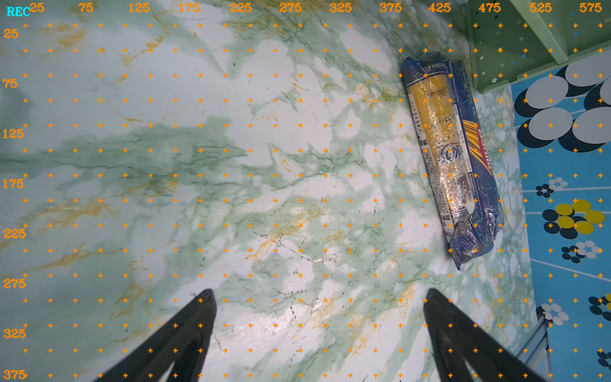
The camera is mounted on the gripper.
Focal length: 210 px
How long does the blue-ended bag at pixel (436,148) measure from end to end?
Roughly 26.3 centimetres.

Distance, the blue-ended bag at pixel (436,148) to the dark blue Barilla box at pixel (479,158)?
Roughly 8.4 centimetres.

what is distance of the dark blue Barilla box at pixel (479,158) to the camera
Roughly 31.7 centimetres.

